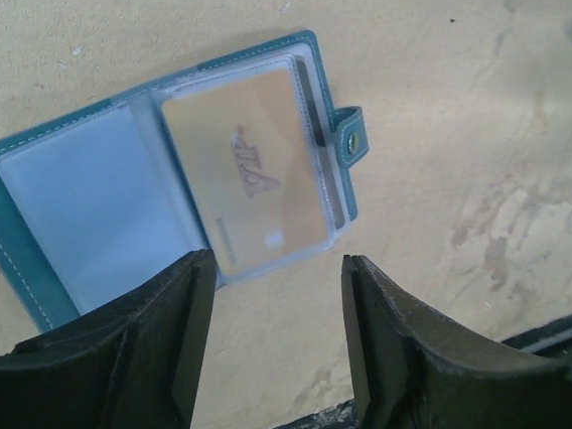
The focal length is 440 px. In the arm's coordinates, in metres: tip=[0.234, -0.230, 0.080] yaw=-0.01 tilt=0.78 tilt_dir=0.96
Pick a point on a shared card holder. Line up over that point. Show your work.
Shared card holder: at (200, 162)
Going straight down, the gripper lands at: (222, 219)
Gap right in the picture ≈ -0.009 m
Gap up in the picture ≈ 0.027 m
Picture right, in the arm's axes = (cos(yaw), sin(yaw)) = (cos(-0.01), sin(-0.01)) = (1.000, -0.010)
Picture up, in the arm's axes = (-sin(yaw), cos(yaw)) = (0.010, 1.000)
Move = gap right × picture right + gap up × picture up = -0.009 × (1.000, -0.010) + 0.027 × (0.010, 1.000) = (-0.009, 0.027) m
New position = tip + move = (0.234, -0.230) + (-0.009, 0.027) = (0.225, -0.203) m
Length of the move = √((-0.009)² + 0.027²) = 0.028 m
Lined up to begin with (within 0.02 m)? 0.028 ≥ 0.02, so no
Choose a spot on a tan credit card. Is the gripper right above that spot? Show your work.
Tan credit card: at (236, 122)
Going straight down, the gripper lands at: (222, 219)
Gap right in the picture ≈ 0.006 m
Gap up in the picture ≈ 0.043 m
Picture right, in the arm's axes = (cos(yaw), sin(yaw)) = (cos(-0.01), sin(-0.01)) = (1.000, -0.010)
Picture up, in the arm's axes = (-sin(yaw), cos(yaw)) = (0.010, 1.000)
Move = gap right × picture right + gap up × picture up = 0.006 × (1.000, -0.010) + 0.043 × (0.010, 1.000) = (0.006, 0.043) m
New position = tip + move = (0.234, -0.230) + (0.006, 0.043) = (0.240, -0.187) m
Length of the move = √(0.006² + 0.043²) = 0.043 m
Lined up (within 0.02 m)? 0.043 ≥ 0.02, so no
